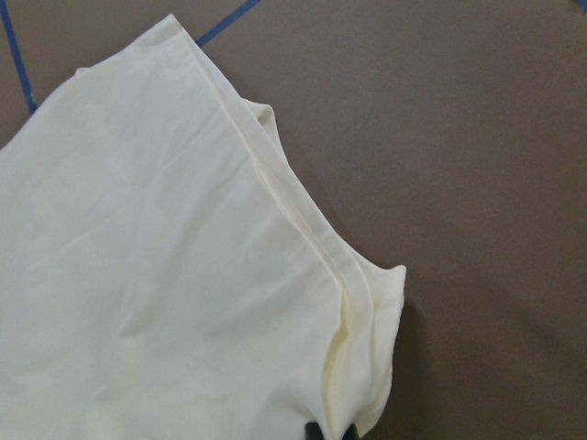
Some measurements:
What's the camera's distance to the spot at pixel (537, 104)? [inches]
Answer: 9.9 inches
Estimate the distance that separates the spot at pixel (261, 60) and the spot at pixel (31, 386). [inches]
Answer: 11.7 inches
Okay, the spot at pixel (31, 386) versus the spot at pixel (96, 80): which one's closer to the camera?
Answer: the spot at pixel (31, 386)
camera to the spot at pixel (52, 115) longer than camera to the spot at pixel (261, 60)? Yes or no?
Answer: yes
